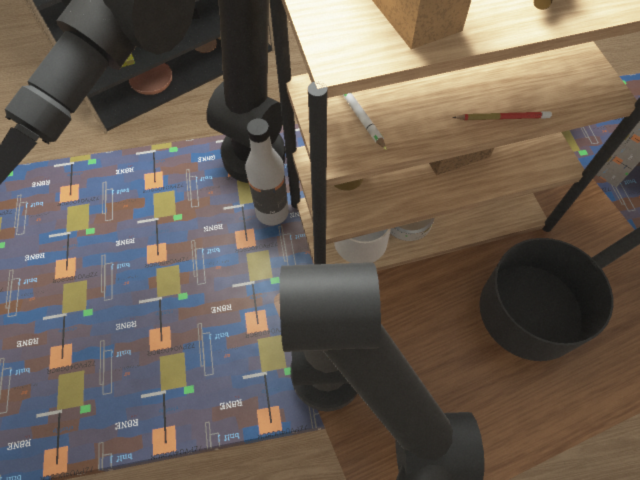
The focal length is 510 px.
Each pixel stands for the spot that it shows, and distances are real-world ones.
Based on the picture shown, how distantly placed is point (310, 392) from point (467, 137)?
1.360 ft

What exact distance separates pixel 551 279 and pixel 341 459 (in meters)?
0.45

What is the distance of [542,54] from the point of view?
682mm

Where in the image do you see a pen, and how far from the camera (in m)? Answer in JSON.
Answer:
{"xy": [365, 119], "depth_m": 0.618}

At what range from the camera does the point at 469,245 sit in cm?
88.6

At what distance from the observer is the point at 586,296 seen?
816 millimetres

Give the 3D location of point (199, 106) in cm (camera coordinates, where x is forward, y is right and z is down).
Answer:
(198.6, -46.5, -51.6)

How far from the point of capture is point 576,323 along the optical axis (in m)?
0.82

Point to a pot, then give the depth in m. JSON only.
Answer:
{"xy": [550, 296], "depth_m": 0.847}

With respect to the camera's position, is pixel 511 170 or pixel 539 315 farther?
pixel 539 315

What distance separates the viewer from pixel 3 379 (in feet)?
2.60

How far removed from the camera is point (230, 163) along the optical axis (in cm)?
93.9

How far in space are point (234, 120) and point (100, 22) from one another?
1.164 feet

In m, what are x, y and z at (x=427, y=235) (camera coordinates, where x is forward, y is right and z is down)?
(0.889, 0.186, -0.008)

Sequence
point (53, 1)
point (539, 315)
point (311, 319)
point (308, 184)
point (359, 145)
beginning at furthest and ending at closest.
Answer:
point (53, 1), point (539, 315), point (308, 184), point (359, 145), point (311, 319)

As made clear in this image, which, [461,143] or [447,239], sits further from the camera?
[447,239]

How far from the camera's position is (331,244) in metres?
0.88

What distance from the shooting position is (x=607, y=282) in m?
0.76

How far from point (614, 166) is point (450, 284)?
0.38m
